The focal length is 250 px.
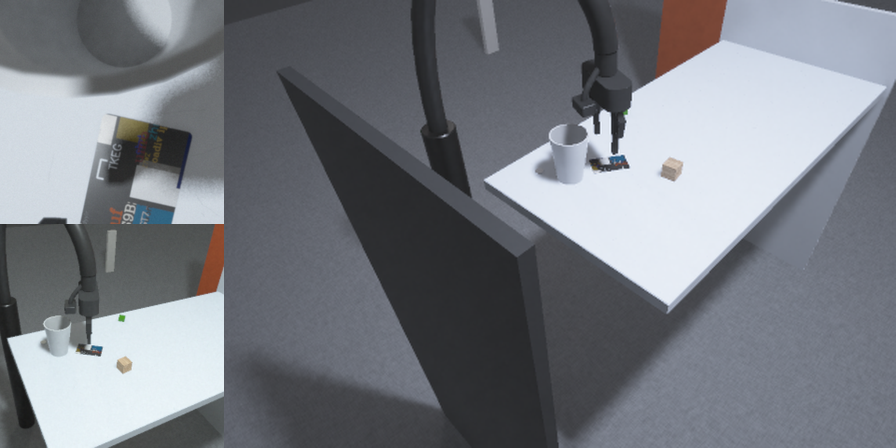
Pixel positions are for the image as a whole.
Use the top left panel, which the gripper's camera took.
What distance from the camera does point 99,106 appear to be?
5.96 inches

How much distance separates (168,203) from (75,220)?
5.8cm

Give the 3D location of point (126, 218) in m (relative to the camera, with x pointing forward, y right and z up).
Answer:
(0.153, 0.009, -0.064)

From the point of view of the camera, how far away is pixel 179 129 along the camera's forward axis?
0.15 metres

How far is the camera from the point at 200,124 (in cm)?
14.5

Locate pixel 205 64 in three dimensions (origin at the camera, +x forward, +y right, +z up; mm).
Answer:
(142, 53, 28)

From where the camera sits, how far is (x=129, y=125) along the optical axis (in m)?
0.15

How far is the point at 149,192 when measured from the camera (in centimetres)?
15.0

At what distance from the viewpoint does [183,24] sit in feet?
0.35

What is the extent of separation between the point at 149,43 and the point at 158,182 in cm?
8.1

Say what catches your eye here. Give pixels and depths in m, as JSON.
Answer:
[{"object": "card", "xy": [135, 173], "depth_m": 0.150}]

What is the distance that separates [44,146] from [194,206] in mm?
97

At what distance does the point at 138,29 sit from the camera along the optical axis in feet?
0.46

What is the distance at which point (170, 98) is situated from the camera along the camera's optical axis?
0.478 ft

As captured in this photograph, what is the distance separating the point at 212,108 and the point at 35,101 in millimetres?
104
